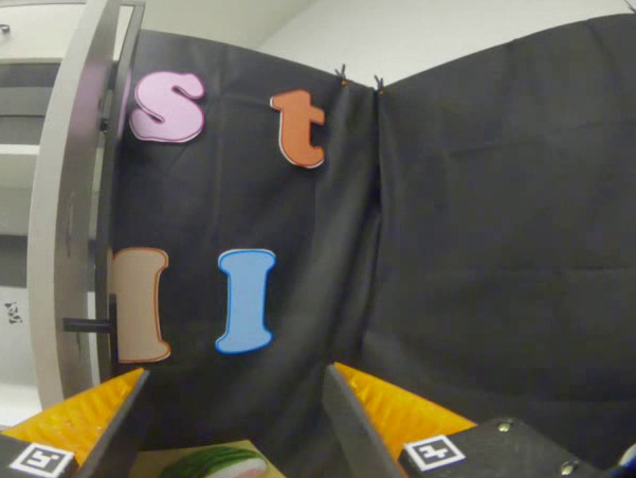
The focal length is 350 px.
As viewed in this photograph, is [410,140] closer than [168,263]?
No

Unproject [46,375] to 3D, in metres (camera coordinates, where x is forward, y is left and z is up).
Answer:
(0.127, 0.142, -0.090)

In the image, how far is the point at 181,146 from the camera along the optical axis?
78.7 centimetres

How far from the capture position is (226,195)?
83.9 cm

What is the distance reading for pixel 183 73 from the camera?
2.589 feet

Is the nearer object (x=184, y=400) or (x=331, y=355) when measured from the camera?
(x=184, y=400)

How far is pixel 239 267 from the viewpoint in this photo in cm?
85.2

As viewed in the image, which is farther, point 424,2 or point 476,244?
point 424,2

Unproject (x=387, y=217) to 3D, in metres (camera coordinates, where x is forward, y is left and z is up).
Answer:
(1.019, -0.215, 0.071)

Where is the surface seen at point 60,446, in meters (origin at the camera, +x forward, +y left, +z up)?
(0.061, 0.070, -0.074)

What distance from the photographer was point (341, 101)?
1.074 m

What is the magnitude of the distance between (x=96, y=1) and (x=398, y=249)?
0.936m

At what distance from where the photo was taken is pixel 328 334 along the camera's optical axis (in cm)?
95.6

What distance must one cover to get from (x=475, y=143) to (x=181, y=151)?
0.784m

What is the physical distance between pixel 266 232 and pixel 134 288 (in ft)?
1.240

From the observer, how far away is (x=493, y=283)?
29.15 inches

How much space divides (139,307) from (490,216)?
901 millimetres

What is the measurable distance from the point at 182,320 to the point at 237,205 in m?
0.367

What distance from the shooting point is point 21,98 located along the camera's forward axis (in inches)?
15.80

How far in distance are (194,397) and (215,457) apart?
0.210 meters

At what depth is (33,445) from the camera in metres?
0.052

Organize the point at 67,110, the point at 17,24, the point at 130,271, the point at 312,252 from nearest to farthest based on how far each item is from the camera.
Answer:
the point at 67,110
the point at 17,24
the point at 130,271
the point at 312,252

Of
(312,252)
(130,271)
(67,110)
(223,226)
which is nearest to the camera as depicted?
(67,110)
